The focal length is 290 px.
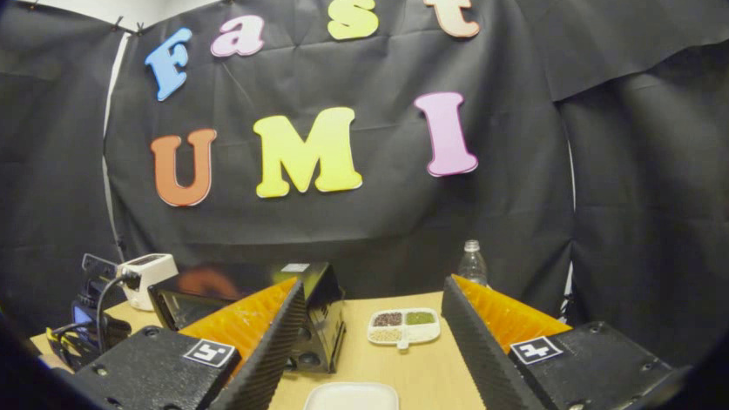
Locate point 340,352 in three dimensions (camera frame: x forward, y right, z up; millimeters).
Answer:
(514, -51, -358)

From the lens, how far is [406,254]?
85.8cm

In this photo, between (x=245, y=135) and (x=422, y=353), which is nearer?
(x=422, y=353)

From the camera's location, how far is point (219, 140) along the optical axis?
33.86 inches

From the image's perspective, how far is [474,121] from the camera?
0.81 metres

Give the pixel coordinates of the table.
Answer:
(437, 403)

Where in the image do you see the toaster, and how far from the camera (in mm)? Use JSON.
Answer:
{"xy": [145, 270], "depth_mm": 607}

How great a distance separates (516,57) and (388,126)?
604 millimetres

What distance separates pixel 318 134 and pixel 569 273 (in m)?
1.10

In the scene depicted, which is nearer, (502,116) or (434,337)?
(434,337)

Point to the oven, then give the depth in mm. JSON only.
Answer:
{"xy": [320, 312], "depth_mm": 440}

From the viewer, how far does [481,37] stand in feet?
2.58

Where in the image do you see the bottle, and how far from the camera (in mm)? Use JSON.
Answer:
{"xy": [473, 261], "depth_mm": 533}

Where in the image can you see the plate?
[350,406]

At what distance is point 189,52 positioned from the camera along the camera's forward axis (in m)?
0.81

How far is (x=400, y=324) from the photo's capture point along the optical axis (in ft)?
1.93

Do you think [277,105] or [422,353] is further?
[277,105]

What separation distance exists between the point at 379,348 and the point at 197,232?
29.74 inches

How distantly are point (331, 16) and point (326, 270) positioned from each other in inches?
39.13

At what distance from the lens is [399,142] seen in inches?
33.30

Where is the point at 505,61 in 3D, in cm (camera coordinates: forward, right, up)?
(79.7, 52.5, 58.6)

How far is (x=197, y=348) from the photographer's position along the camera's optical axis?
0.07 meters
